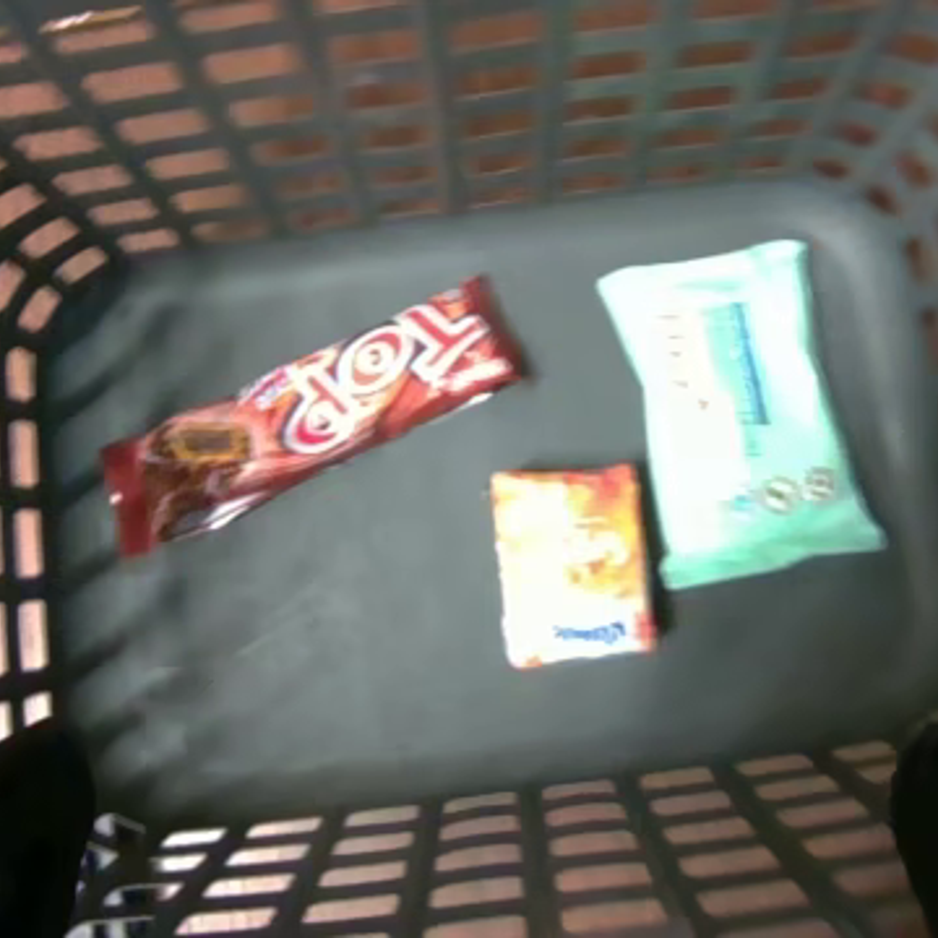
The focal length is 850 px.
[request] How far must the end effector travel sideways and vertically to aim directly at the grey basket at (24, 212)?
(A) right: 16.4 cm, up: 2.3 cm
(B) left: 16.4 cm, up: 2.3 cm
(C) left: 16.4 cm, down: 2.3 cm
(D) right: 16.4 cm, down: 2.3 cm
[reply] (B) left: 16.4 cm, up: 2.3 cm
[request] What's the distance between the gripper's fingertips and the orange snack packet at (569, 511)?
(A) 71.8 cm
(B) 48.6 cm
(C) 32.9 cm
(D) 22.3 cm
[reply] (D) 22.3 cm
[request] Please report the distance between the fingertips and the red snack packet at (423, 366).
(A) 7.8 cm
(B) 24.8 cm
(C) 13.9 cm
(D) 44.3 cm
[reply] (B) 24.8 cm
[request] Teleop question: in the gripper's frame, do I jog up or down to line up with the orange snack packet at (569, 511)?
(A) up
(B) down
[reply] (B) down
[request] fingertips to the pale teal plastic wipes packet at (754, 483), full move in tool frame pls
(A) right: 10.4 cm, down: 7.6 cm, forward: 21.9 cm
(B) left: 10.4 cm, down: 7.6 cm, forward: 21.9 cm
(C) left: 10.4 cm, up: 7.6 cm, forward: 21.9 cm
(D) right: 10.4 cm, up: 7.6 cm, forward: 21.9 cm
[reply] (A) right: 10.4 cm, down: 7.6 cm, forward: 21.9 cm
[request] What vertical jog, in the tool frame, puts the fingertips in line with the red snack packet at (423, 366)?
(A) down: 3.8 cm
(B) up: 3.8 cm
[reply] (A) down: 3.8 cm
